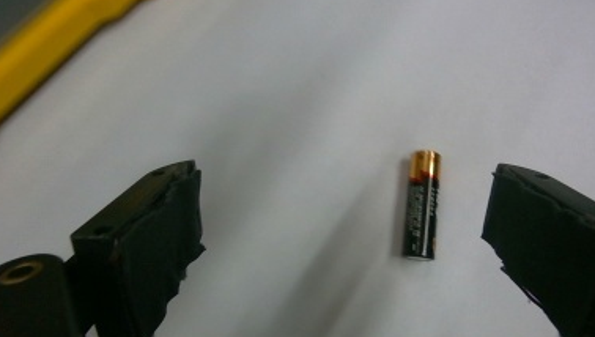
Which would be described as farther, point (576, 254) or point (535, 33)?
point (535, 33)

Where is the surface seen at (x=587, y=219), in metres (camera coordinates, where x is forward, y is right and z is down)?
(0.064, 0.057, 0.010)

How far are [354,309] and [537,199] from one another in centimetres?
9.5

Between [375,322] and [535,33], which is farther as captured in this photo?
[535,33]

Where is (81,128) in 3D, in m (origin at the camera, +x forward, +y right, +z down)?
(0.176, -0.109, -0.020)

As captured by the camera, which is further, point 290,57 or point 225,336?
point 290,57

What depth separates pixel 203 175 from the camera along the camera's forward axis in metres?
0.167

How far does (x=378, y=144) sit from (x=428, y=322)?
8.4cm

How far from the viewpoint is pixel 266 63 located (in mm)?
185

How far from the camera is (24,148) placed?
173 mm

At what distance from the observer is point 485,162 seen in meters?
0.166

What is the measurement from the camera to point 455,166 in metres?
0.166

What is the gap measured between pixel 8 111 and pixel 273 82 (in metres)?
0.135

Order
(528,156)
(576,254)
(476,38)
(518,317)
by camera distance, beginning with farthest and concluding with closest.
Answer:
(476,38) > (528,156) > (518,317) > (576,254)

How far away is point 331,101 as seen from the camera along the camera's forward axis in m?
0.178

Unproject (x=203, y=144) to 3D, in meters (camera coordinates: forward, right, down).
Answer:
(0.172, -0.046, -0.012)

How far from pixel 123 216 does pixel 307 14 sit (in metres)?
0.163

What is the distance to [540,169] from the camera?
16.4cm

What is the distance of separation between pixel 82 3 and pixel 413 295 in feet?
0.686

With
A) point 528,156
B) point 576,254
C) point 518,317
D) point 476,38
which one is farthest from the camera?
point 476,38

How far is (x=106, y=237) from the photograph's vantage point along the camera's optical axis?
2.49 inches

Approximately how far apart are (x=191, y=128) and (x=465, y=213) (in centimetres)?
14.0

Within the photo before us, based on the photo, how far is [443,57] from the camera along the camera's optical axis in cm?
18.4
